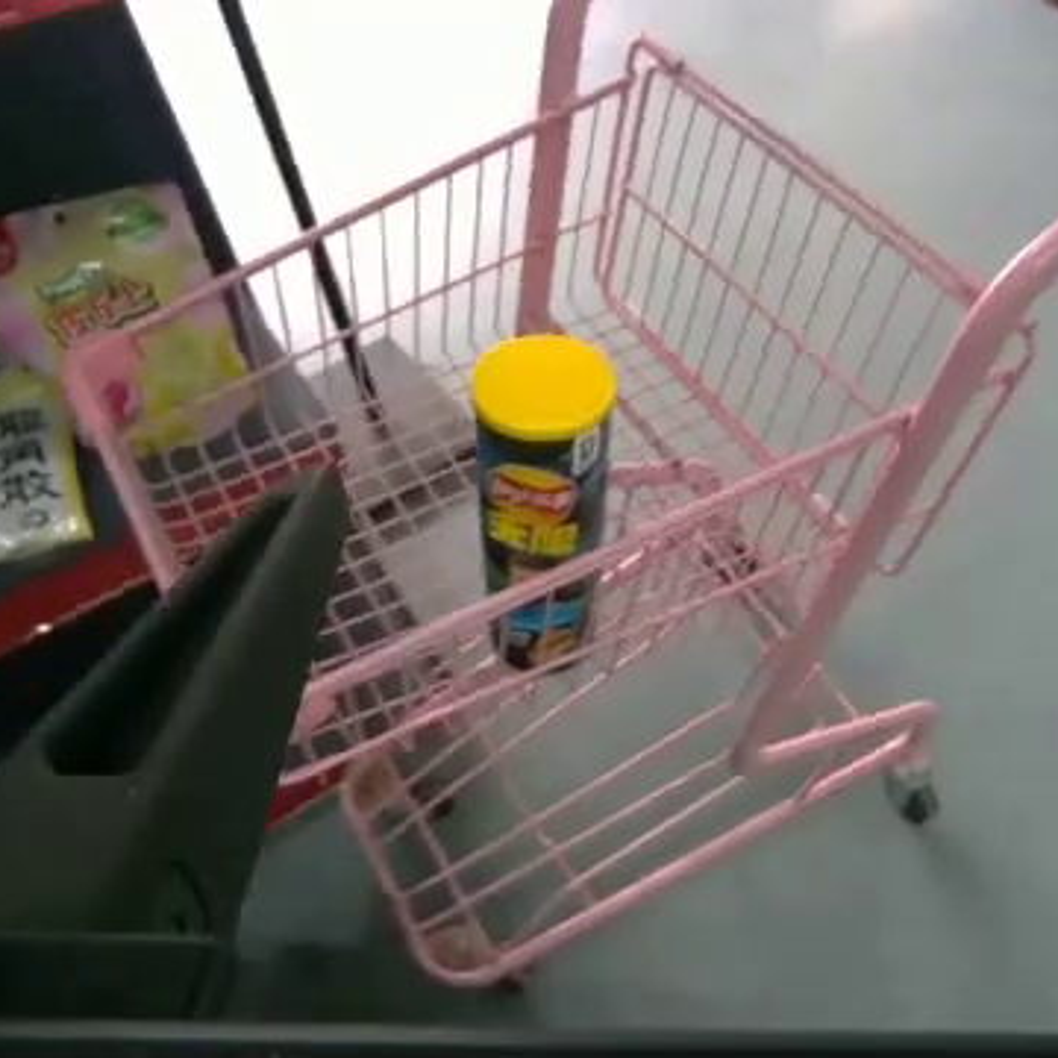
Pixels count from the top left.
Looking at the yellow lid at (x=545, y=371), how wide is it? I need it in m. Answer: 0.065
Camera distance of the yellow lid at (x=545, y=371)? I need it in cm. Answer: 46.2
